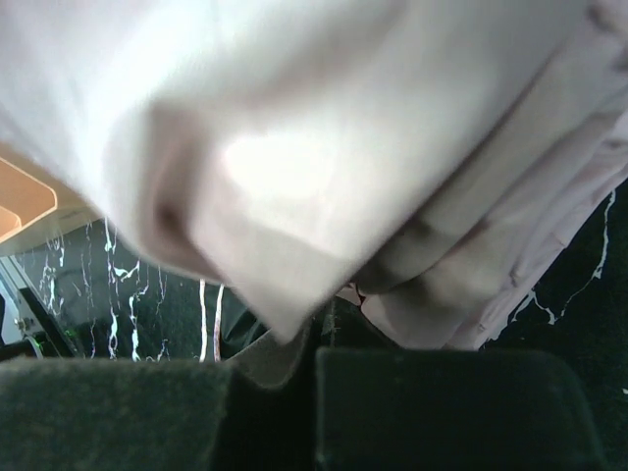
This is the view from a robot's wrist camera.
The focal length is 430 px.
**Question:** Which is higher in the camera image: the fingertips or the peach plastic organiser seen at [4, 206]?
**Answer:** the peach plastic organiser seen at [4, 206]

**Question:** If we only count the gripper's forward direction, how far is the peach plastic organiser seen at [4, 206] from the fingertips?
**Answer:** 4.1 inches

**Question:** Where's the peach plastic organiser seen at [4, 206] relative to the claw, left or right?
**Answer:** left

